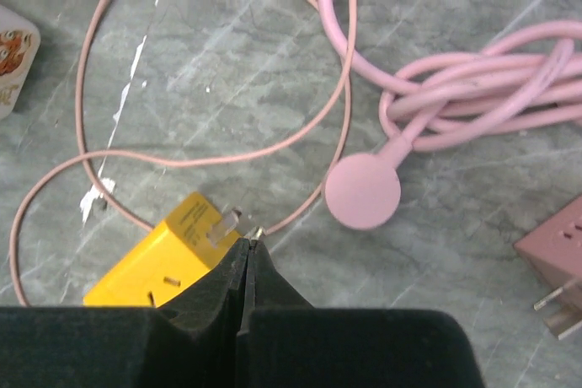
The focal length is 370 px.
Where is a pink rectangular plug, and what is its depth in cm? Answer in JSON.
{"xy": [565, 249], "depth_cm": 17.6}
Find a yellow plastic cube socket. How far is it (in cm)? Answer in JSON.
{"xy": [176, 255], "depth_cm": 15.5}
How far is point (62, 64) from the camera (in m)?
0.206
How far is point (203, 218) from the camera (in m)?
0.184
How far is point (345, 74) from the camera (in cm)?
18.5
